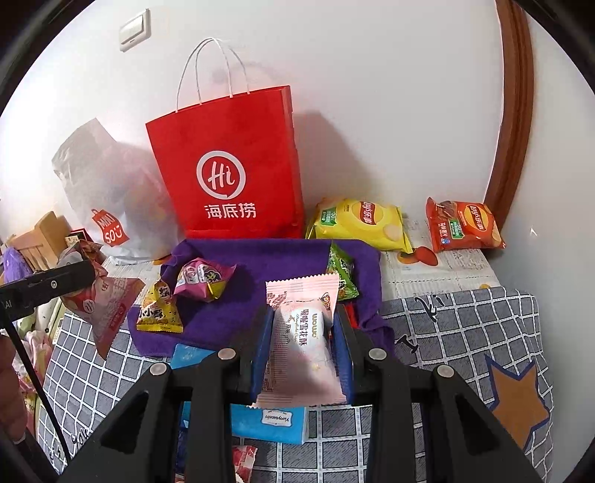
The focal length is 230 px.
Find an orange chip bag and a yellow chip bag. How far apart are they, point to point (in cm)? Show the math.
Orange chip bag: at (459, 225), depth: about 37.4 cm
Yellow chip bag: at (372, 223), depth: about 39.2 cm
Offset across the image: about 18.6 cm
Depth offset = 39.2 - 37.4 = 1.8 cm
Straight-line distance = sqrt(offset across the image^2 + depth offset^2) = sqrt(18.6^2 + 1.8^2) = 18.7 cm
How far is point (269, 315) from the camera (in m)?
0.108
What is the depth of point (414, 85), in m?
0.300
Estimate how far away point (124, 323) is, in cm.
29.2
